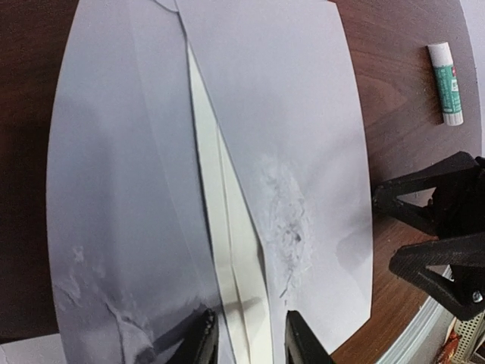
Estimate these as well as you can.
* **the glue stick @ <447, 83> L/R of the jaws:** Right
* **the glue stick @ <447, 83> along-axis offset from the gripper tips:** 156 mm
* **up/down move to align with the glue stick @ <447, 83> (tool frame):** 106 mm up
